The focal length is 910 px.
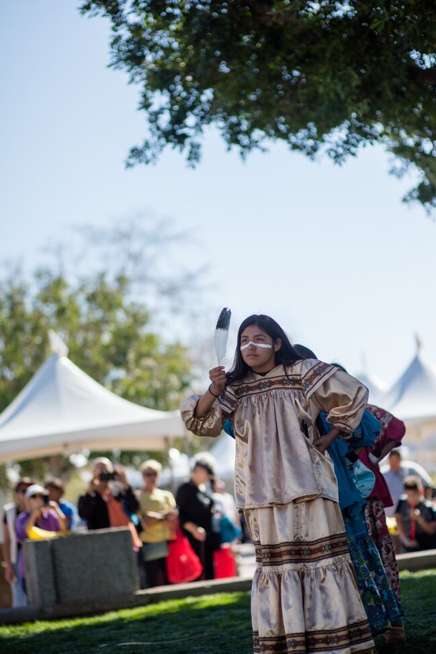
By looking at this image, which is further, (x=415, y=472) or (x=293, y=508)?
(x=415, y=472)

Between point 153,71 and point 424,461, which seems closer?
point 153,71

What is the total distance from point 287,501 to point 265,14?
563 centimetres

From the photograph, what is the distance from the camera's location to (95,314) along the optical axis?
1145 inches

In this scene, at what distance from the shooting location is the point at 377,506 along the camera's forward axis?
6267 millimetres

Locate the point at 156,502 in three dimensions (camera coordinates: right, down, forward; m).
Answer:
(-0.76, 2.20, 11.32)

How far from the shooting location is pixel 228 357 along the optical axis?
5342 millimetres

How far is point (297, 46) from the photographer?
8981 mm

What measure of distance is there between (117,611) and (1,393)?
19.4 m

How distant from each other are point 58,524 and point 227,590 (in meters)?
2.21

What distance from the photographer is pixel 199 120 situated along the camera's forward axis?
10.2 metres

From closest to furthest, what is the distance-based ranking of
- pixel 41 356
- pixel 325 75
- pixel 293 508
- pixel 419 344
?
pixel 293 508 < pixel 325 75 < pixel 419 344 < pixel 41 356

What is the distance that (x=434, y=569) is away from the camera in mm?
9697

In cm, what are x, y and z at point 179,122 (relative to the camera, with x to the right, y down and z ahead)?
(-42, -226, 1002)

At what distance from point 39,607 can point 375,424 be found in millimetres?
4840

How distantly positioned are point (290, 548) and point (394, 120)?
18.9 ft

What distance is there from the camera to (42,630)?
8387mm

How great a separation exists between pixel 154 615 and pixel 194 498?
2.54 meters

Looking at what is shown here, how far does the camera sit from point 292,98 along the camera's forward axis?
32.2 ft

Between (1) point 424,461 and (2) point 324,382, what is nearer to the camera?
(2) point 324,382

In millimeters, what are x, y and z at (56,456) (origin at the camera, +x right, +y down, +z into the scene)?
(-4082, 3275, 22969)

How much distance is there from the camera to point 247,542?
74.1ft

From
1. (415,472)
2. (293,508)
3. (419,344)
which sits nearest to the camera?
(293,508)
